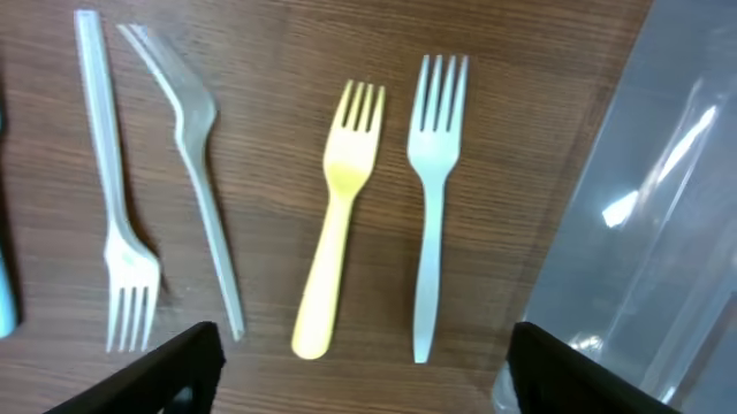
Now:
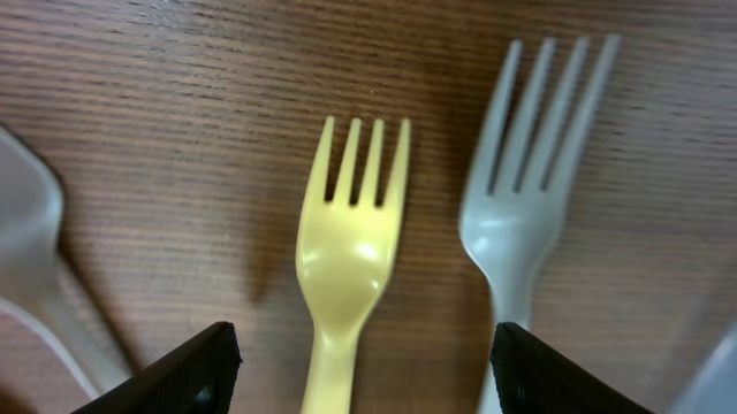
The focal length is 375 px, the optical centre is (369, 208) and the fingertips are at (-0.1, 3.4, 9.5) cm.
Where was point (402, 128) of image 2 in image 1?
[380, 90]
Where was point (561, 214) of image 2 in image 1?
[458, 148]
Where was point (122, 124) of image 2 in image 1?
[250, 81]
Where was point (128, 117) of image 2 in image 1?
[253, 78]
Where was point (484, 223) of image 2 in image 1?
[419, 148]
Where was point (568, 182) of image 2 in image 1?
[459, 129]
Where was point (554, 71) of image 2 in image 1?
[444, 72]
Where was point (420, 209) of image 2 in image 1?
[389, 139]
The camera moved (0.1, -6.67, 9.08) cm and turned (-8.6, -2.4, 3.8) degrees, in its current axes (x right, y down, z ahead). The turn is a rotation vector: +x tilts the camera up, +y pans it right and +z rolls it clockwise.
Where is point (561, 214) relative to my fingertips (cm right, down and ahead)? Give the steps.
Same point in image 1: (458, 148)
Lens distortion: small
Corrected for the turn = (458, 148) rotated by (8.6, 2.4, -3.8) degrees = (472, 81)
Disparity in y = 81 - 214 = -133 px
Pixels from centre = 81 - 208 = -127 px
Depth = (focal length * move down - pixels from centre * move ahead) / disparity = (375 * (-6.67) - (-127) * 9.08) / (-133) = (-2501.25 - (-1153.16)) / (-133) = -1348.09 / (-133) = 10.1 cm
Right of the camera = (x - centre x) * depth / focal length = (561 - 369) * 10.1 / 375 = 5.2 cm
Down from the camera = (y - centre y) * depth / focal length = (214 - 208) * 10.1 / 375 = 0.2 cm
From the fingertips = (right, down, depth) - fingertips = (5.2, 0.2, 10.1) - (-0.1, 3.4, 9.5) = (5.3, -3.2, 0.6) cm
Between the fingers? no
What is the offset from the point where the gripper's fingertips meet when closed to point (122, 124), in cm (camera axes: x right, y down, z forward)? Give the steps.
Same point in image 1: (250, 81)
Lens distortion: small
Corrected for the turn = (250, 81) rotated by (8.6, 2.4, -3.8) degrees = (250, 25)
Disparity in x = 250 - 122 = 128 px
Pixels from centre = 250 - 369 = -119 px
Depth = (focal length * move right - pixels from centre * move ahead) / disparity = (375 * 0.1 - (-119) * 9.08) / 128 = (37.5 - (-1080.52)) / 128 = 1118.02 / 128 = 8.7 cm
Right of the camera = (x - centre x) * depth / focal length = (122 - 369) * 8.7 / 375 = -5.7 cm
Down from the camera = (y - centre y) * depth / focal length = (124 - 208) * 8.7 / 375 = -1.9 cm
From the fingertips = (right, down, depth) - fingertips = (-5.7, -1.9, 8.7) - (-0.1, 3.4, 9.5) = (-5.6, -5.3, -0.8) cm
Between the fingers? no
